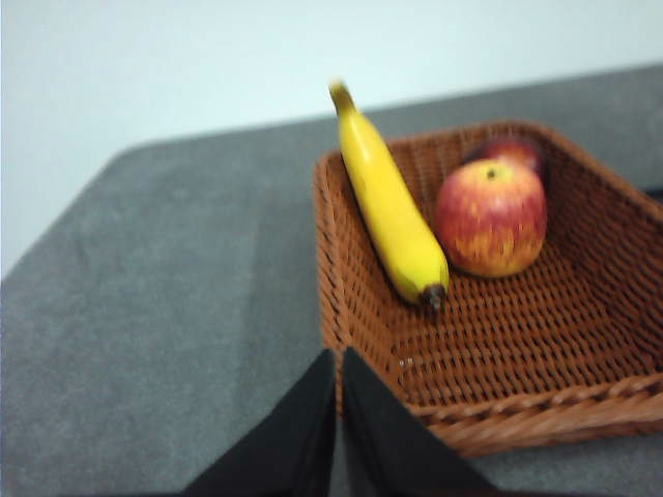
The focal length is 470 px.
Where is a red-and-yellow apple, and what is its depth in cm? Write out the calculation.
Pixel: (491, 201)
Edges: (491, 159), (491, 276)
Span in pixels = 276 - 159 = 117 px
True span ~ 7.6 cm
Distance = focal length * true span / span in pixels = 470 * 7.6 / 117 = 30.5 cm
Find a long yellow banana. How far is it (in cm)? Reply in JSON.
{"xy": [410, 253], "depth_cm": 27.5}
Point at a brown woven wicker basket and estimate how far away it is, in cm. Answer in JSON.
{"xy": [540, 356], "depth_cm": 25.2}
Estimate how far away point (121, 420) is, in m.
0.27
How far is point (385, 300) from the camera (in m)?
0.30
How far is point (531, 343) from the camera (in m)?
0.26
